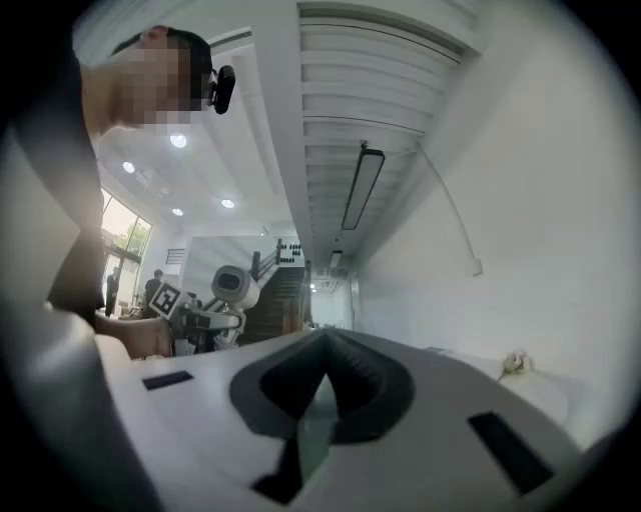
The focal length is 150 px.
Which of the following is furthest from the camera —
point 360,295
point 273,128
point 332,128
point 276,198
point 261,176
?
point 276,198

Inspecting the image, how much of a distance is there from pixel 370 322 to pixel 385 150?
2993mm

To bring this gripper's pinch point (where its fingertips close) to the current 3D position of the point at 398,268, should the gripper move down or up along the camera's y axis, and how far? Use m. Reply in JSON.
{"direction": "down", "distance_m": 0.144}

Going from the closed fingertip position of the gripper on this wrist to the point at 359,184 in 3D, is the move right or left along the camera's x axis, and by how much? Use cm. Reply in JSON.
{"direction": "right", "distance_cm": 33.7}

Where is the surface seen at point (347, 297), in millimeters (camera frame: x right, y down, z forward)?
(832, 1604, 5334)

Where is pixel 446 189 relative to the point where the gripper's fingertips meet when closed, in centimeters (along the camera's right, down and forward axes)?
(98.2, -56.6, 85.4)

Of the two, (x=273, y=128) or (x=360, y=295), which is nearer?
(x=273, y=128)

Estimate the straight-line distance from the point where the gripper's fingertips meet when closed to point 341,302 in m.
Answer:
6.116

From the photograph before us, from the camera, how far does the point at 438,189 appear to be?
1.052 meters

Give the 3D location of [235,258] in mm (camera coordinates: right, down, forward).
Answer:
(-2004, 114, 3145)

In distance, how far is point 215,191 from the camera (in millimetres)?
4708

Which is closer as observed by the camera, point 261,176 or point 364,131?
point 364,131

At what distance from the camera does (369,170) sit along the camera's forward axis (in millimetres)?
1172

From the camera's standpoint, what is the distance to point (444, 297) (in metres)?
1.019

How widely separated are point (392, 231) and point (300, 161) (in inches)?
59.04

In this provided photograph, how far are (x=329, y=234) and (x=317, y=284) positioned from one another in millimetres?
3498

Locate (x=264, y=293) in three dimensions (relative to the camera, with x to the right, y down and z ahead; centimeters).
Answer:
(-169.4, 114.8, 408.2)

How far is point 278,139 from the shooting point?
1051mm

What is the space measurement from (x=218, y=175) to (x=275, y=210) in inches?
100.06

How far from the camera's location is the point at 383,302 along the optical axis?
2.334 meters

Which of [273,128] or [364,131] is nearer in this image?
[273,128]

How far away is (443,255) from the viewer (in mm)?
1058

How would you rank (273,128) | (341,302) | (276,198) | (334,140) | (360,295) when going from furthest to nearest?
1. (341,302)
2. (276,198)
3. (360,295)
4. (334,140)
5. (273,128)

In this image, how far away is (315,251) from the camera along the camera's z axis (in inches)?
156.69

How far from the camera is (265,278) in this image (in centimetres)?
476.1

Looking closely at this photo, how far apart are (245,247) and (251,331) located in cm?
208.9

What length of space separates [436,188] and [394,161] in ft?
2.053
